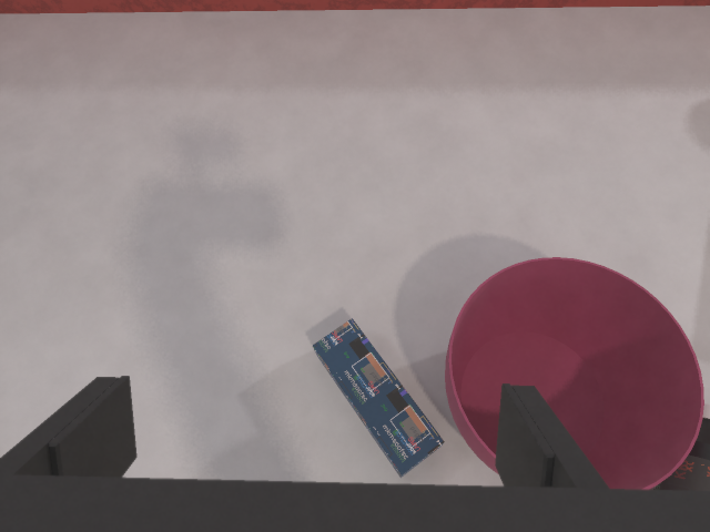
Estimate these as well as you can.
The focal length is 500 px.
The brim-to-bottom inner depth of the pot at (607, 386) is 12.7 cm.
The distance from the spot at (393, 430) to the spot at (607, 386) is 22.2 cm.
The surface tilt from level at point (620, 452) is 73 degrees.
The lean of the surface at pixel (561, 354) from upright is 90 degrees.
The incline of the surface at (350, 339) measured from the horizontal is 0 degrees.
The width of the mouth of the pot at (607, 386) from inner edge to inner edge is 18.8 cm.
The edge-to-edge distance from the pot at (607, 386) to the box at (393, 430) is 1.7 cm.
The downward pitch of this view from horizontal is 64 degrees.
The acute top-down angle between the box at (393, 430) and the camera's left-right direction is 55 degrees.
